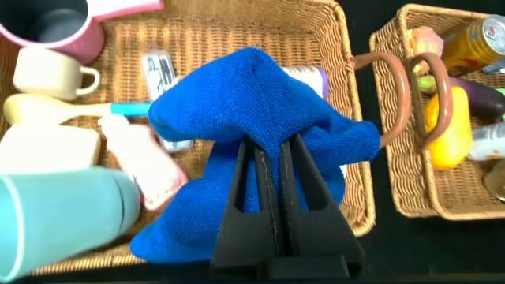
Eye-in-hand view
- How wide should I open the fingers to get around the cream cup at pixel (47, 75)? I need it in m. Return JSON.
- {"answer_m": 0.05}
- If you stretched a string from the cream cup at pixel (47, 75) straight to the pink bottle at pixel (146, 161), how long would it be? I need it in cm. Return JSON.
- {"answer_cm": 13}
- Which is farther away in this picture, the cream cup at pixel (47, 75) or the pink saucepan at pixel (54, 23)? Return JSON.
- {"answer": "pink saucepan"}
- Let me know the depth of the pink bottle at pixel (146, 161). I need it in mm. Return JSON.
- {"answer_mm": 265}
